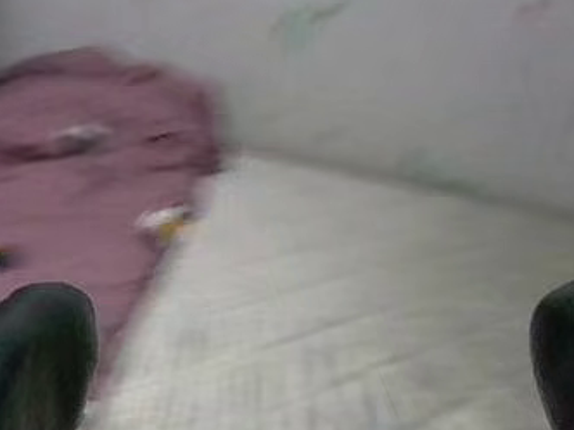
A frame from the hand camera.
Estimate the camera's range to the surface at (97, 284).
0.853m.
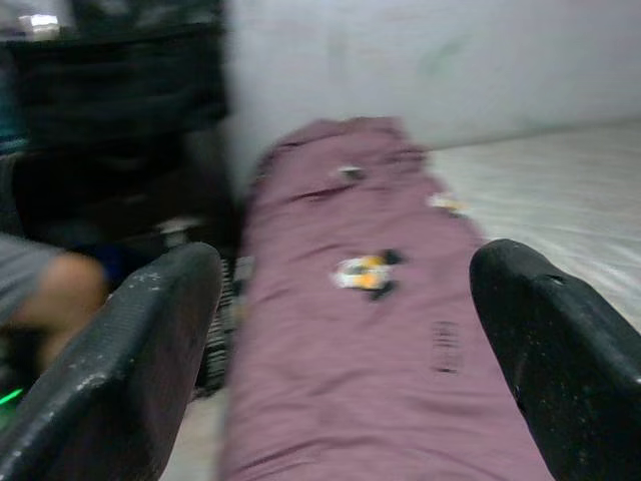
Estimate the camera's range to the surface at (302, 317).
0.648m.
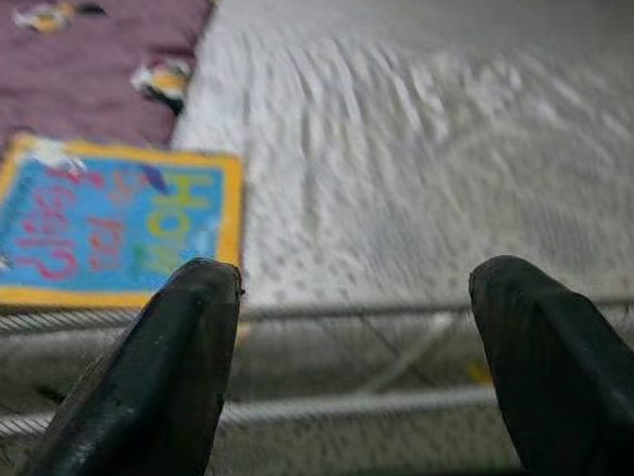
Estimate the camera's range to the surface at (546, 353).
0.070m.
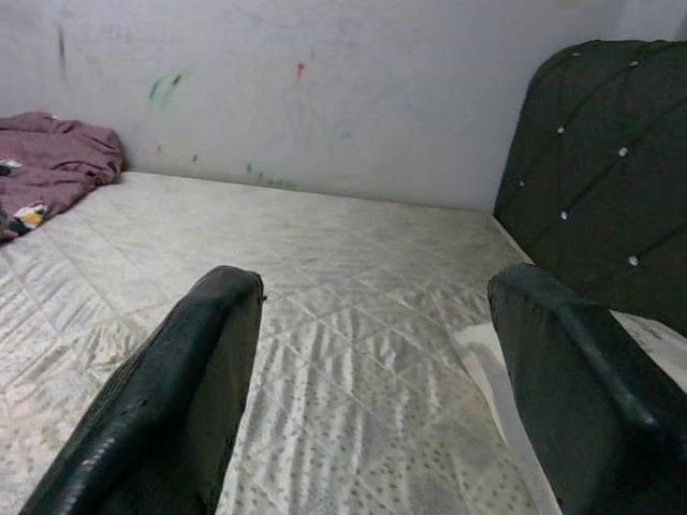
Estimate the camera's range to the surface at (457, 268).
1.097m.
